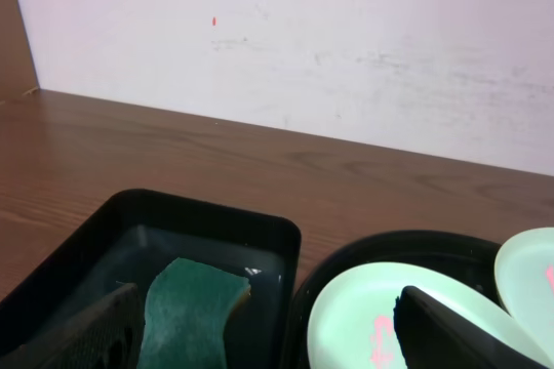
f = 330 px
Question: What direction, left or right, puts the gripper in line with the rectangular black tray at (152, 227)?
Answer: Left, no doubt.

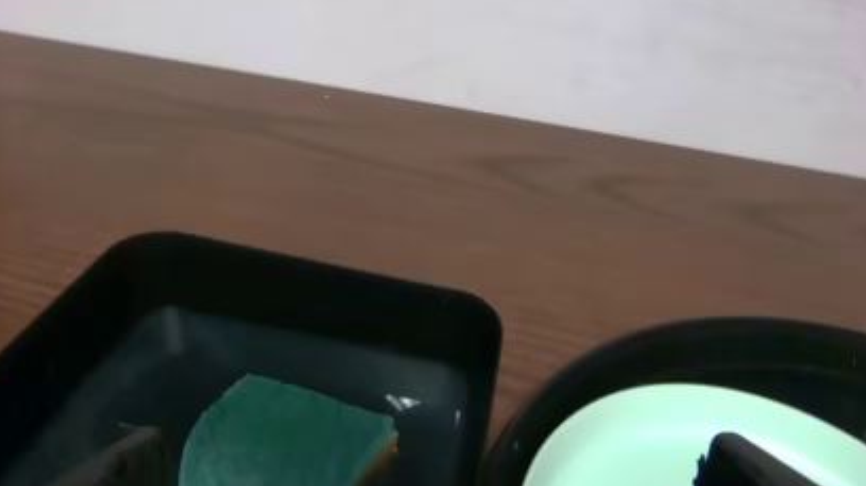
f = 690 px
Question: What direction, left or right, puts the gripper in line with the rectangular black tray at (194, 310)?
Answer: Left, no doubt.

